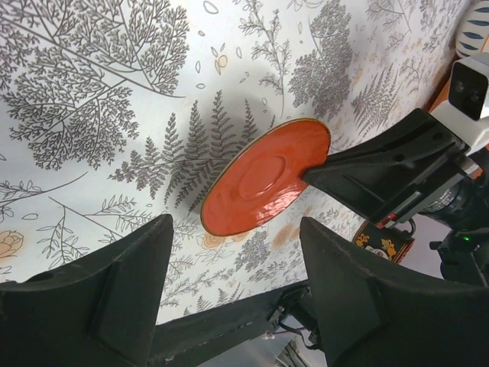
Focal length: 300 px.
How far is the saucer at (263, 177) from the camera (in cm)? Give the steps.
Physical span ~ 11.7 cm
Edges: (210, 234), (321, 123)
Span in the image = sqrt((321 - 210)**2 + (234 - 123)**2) = 157 px
Depth = focal length * physical span / span in the image = 300 * 11.7 / 157 = 22.4 cm
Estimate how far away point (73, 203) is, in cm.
16.7
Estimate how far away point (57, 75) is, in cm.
13.0
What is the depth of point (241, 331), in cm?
50.3
